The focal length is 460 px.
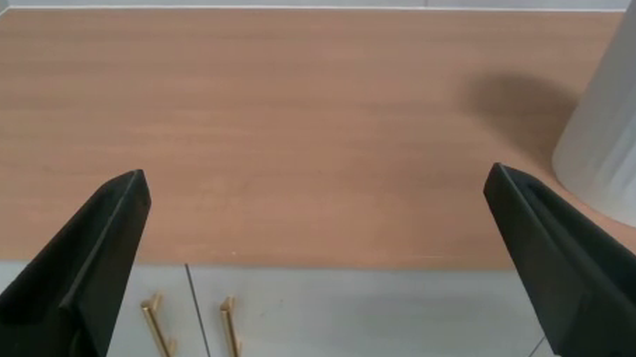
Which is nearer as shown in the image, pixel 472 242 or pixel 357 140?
pixel 472 242

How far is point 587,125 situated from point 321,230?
0.26m

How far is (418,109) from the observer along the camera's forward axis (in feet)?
1.83

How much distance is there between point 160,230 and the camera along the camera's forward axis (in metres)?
0.39

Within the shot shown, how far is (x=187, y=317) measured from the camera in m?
0.45

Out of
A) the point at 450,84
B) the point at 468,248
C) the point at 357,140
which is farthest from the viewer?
the point at 450,84

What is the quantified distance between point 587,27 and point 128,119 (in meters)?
0.74

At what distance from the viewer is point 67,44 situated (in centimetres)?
66.8

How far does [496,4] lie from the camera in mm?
828

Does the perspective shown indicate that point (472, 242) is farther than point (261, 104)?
No

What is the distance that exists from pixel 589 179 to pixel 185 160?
0.39 metres

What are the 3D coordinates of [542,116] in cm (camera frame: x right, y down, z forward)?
(26.4, -7.2, 55.9)

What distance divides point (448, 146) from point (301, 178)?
169 mm

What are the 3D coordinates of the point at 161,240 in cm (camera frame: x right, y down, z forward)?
(-13.5, 5.3, 38.1)

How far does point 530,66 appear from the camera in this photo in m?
0.66

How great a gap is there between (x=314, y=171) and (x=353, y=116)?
0.370ft

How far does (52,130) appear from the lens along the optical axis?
498mm

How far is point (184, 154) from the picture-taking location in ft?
1.55

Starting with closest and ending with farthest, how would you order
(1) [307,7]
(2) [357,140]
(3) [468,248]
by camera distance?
(3) [468,248] → (2) [357,140] → (1) [307,7]

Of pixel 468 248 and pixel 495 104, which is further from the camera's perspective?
pixel 495 104

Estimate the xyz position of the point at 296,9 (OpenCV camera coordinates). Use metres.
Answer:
(-0.040, -0.293, 0.801)

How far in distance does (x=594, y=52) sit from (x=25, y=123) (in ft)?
2.58

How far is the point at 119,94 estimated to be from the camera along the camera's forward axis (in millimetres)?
563
